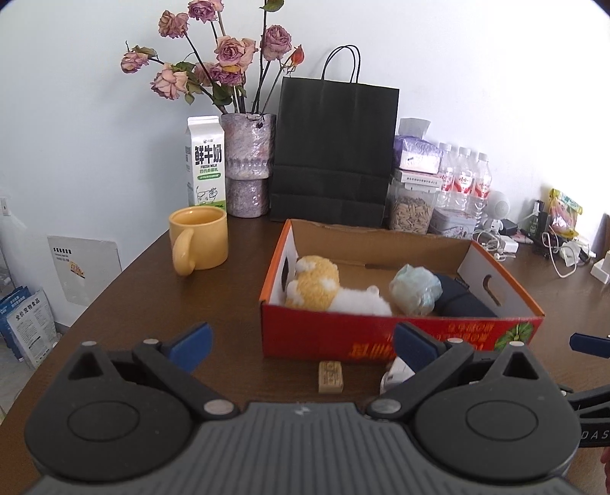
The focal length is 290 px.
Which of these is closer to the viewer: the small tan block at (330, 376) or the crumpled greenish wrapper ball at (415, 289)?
the small tan block
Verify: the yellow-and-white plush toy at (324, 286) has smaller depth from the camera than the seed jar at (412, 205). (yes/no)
yes
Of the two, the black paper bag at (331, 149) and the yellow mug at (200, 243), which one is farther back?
the black paper bag
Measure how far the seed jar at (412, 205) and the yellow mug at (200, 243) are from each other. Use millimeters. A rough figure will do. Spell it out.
four hundred fifty-six millimetres
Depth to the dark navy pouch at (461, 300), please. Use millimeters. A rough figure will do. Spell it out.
three hundred thirty-three millimetres
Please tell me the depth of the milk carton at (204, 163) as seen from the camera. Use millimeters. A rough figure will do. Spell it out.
five hundred thirty-seven millimetres
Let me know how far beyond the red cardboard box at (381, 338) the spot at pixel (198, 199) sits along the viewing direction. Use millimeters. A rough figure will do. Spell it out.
three hundred six millimetres
